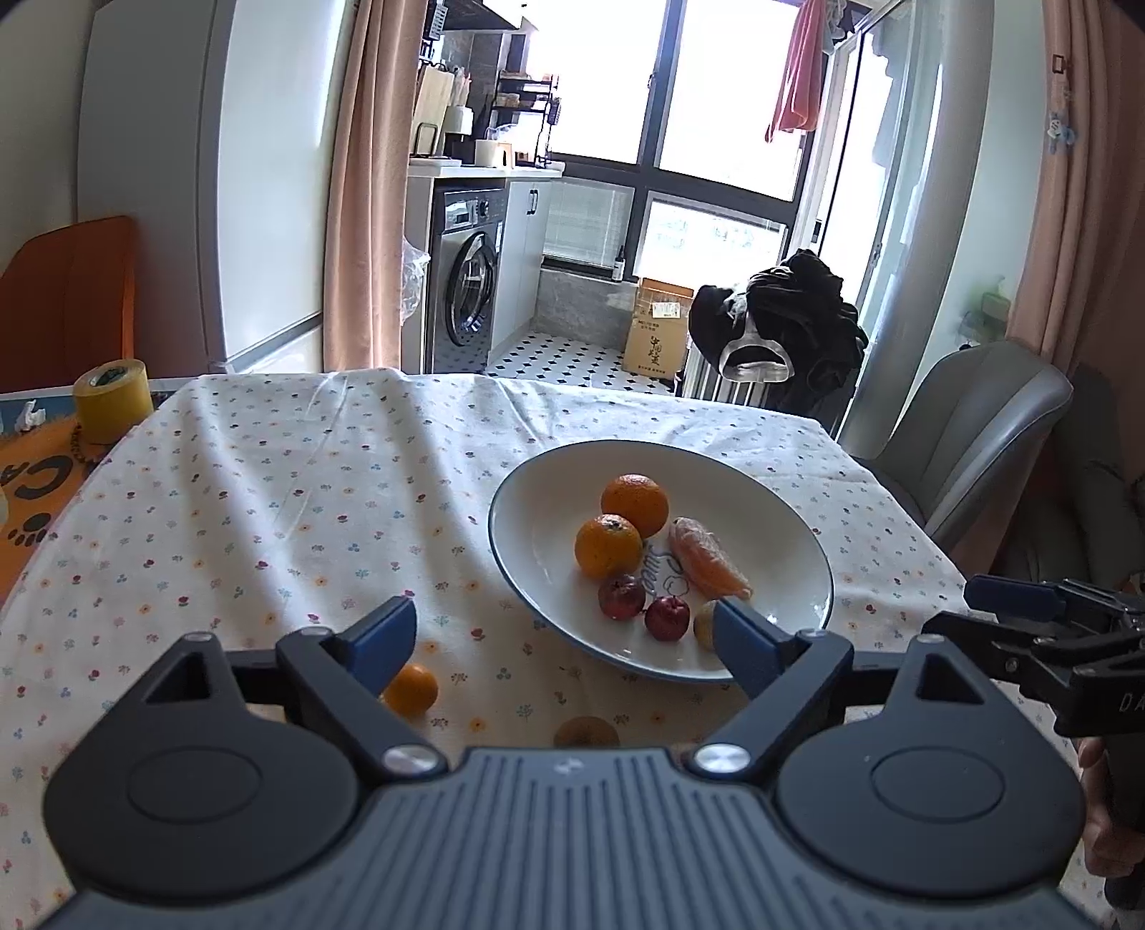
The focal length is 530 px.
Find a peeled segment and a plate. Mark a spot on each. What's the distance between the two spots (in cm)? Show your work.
Peeled segment: at (709, 559), depth ≈ 30.6 cm
Plate: at (543, 502), depth ≈ 33.7 cm
Offset across the image ≈ 10.5 cm
Depth offset = 33.7 − 30.6 = 3.1 cm
Distance = √(offset across the image² + depth offset²) = √(10.5² + 3.1²) = 10.9 cm
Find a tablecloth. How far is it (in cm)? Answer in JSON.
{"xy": [287, 485], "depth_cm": 34.3}
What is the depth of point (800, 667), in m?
0.09
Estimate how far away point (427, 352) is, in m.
1.69
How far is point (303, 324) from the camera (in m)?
1.04
